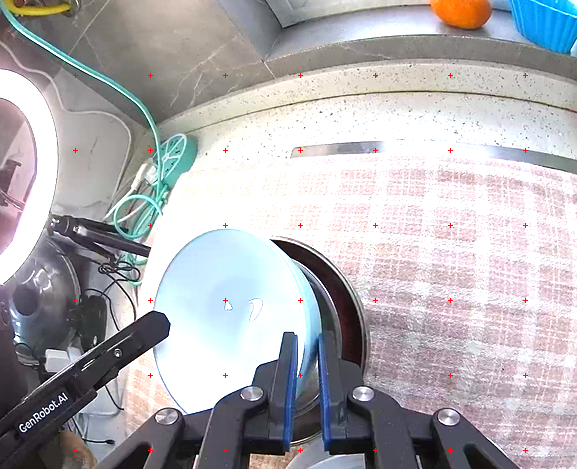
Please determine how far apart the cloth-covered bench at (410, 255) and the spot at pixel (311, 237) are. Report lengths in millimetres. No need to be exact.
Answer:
93 mm
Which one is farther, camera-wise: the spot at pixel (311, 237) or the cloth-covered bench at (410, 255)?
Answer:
the spot at pixel (311, 237)
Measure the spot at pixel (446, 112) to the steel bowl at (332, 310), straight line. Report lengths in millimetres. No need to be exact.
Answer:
291 mm
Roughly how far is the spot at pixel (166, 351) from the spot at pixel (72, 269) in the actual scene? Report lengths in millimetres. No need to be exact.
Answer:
559 mm
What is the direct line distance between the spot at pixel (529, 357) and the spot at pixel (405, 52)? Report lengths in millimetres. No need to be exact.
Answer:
351 mm
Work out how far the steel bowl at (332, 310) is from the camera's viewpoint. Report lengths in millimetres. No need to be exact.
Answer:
148 mm
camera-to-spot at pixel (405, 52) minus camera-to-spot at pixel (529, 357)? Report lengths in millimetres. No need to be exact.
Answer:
137 mm
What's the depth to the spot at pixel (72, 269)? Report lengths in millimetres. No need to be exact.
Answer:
502 mm
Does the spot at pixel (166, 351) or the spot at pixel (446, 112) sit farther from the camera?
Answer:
the spot at pixel (446, 112)
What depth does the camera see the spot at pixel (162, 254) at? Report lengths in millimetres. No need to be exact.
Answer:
356 mm
